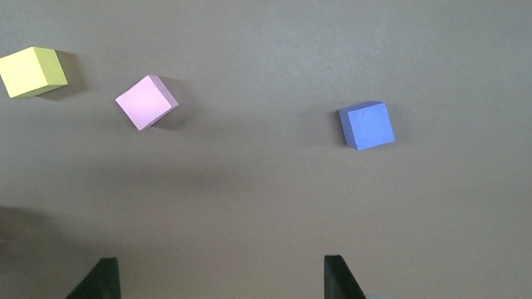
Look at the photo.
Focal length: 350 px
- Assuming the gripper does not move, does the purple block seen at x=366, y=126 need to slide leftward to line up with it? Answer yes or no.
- yes
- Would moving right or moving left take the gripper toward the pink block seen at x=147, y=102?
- left
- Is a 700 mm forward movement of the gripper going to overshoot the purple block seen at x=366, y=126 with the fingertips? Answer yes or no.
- yes
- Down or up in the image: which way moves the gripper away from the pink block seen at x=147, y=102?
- down
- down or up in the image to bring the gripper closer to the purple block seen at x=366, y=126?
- up
